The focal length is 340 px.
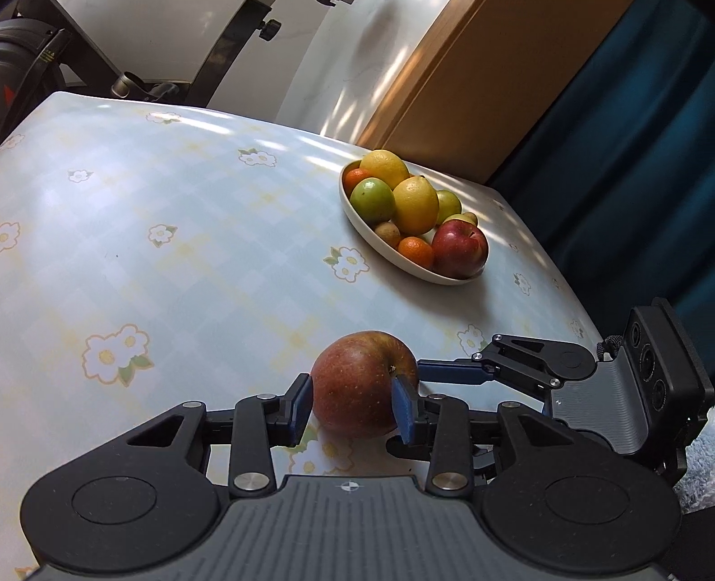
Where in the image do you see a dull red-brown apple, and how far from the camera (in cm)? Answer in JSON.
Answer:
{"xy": [363, 385], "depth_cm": 15.4}

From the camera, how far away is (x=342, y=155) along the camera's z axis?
1.458 feet

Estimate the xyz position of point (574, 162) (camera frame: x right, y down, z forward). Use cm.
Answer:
(48.8, -29.2, 60.7)

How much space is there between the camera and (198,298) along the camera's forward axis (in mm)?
208

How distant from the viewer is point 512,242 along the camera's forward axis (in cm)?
55.8

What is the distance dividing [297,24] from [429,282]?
921mm

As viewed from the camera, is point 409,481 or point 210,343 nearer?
point 409,481

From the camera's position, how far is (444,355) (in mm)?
289

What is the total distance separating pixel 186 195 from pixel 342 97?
559 mm

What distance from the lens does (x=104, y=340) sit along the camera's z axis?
0.156 meters

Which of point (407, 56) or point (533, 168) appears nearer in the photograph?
point (407, 56)

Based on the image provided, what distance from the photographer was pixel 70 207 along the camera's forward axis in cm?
18.9

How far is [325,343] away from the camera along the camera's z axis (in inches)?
9.35

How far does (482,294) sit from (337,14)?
85.5 cm

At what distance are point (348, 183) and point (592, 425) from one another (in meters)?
0.312

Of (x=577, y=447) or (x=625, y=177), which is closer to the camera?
(x=577, y=447)

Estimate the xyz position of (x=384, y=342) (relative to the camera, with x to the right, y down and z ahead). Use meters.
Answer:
(0.014, 0.027, 0.174)

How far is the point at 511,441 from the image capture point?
0.072 meters

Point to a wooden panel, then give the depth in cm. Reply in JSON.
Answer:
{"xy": [469, 78], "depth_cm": 47.4}

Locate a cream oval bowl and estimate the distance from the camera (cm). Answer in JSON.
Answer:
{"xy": [374, 243], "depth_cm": 30.8}

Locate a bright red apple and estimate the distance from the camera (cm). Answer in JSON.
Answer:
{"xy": [459, 250], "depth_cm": 31.7}
